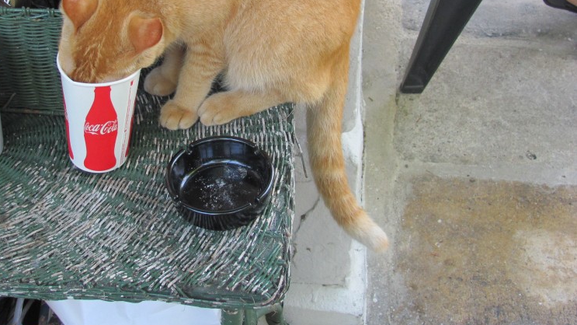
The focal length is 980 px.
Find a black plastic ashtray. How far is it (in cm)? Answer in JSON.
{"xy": [220, 182], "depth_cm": 101.4}
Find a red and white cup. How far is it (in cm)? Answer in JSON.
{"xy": [98, 120], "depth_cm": 97.4}
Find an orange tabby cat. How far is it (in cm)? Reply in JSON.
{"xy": [234, 17], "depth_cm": 111.3}
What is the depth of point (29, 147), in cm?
106.8
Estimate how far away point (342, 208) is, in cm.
111.1
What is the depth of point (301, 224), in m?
1.305
